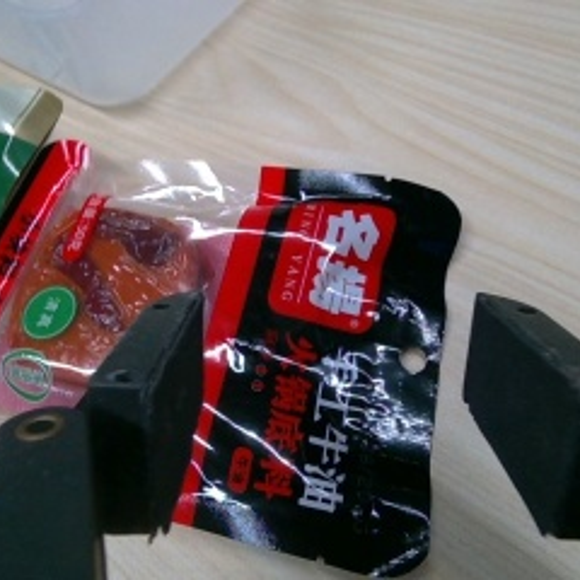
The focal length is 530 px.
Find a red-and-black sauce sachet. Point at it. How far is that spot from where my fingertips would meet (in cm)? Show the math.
Where the fingertips would meet: pixel (326, 320), depth: about 11.2 cm
Red-and-black sauce sachet: pixel (257, 363), depth: about 14.7 cm
Forward = object depth - fingertip depth = 14.7 - 11.2 = 3.5 cm
Right of the fingertips: about -1.6 cm
Down from the fingertips: about 1.4 cm
Distance = sqrt(forward^2 + right^2 + down^2) = sqrt(3.5^2 + (-1.6)^2 + 1.4^2) = 4.1 cm
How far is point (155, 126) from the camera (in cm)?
21.5
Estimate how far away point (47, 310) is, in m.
0.154
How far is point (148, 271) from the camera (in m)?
0.157
